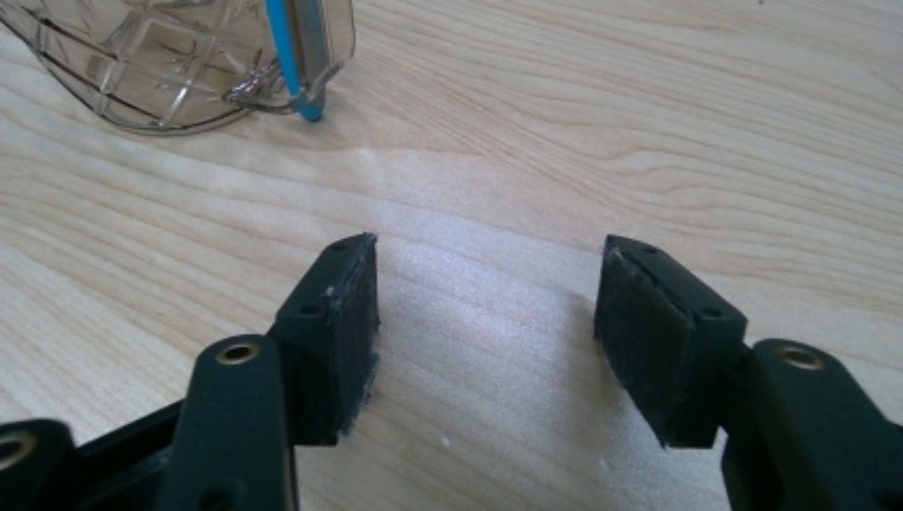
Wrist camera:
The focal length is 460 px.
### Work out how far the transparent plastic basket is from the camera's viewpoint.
~0.12 meters.

